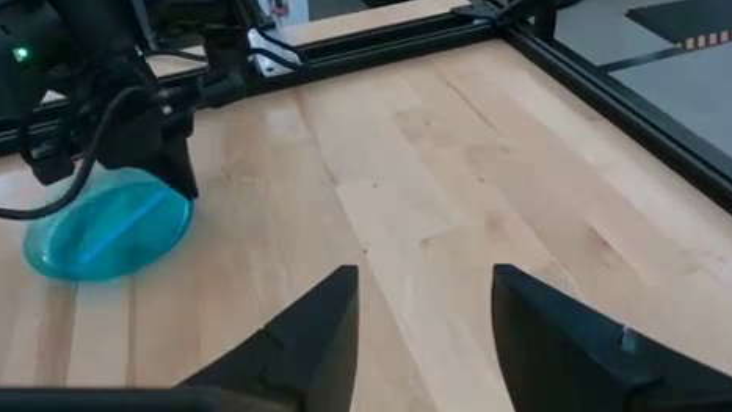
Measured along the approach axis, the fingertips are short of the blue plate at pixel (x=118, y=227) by 31cm.
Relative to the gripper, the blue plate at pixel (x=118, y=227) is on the left.
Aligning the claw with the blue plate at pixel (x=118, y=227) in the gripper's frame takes 23cm left and 12cm down.
